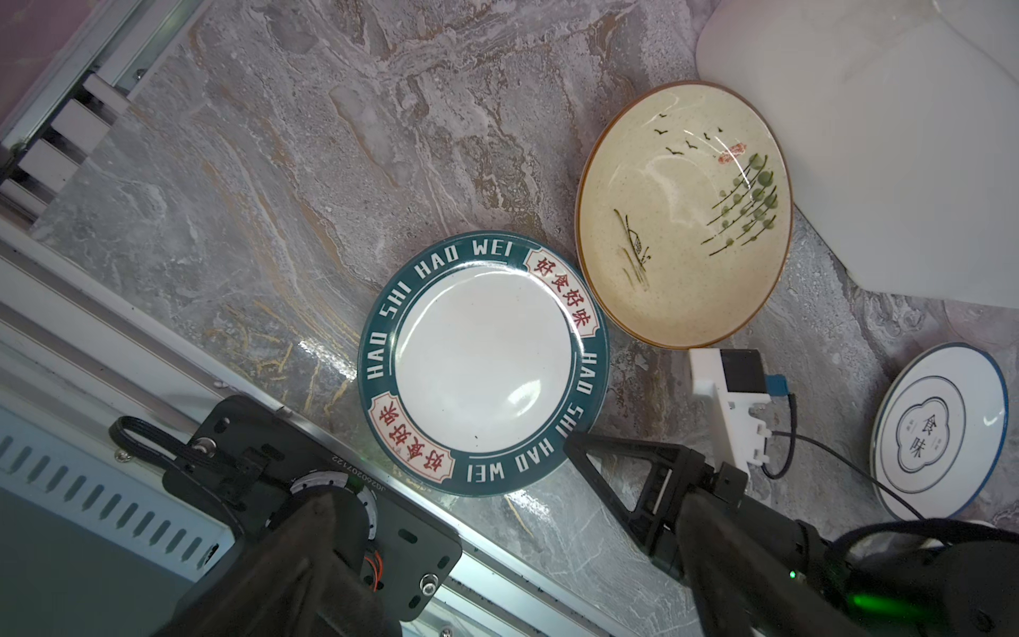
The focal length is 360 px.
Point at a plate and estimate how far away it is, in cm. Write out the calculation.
Location: (483, 359)
Endpoints: (399, 465), (565, 260)
Apparent size = √((565 - 399)² + (465 - 260)²) = 264 px
Real size ≈ 18.0 cm
Distance from the camera = focal length · real size / apparent size = 360 · 18.0 / 264 = 24.5 cm
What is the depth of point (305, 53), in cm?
22.7
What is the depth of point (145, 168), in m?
0.217
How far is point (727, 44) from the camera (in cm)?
24.3
